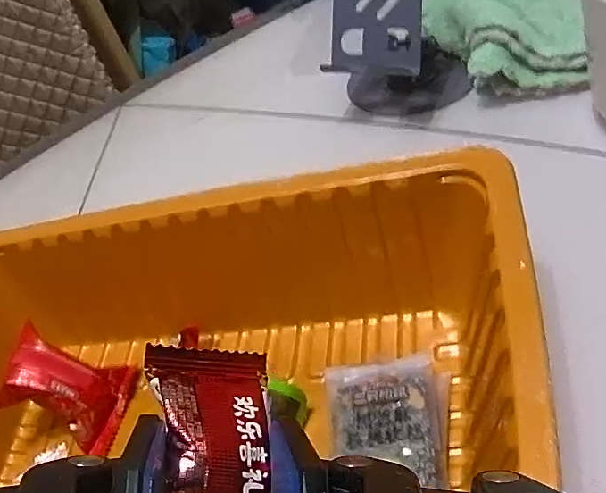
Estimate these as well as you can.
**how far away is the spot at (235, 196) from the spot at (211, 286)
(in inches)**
1.9

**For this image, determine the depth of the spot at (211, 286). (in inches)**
12.1

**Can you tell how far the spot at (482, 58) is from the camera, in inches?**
14.5

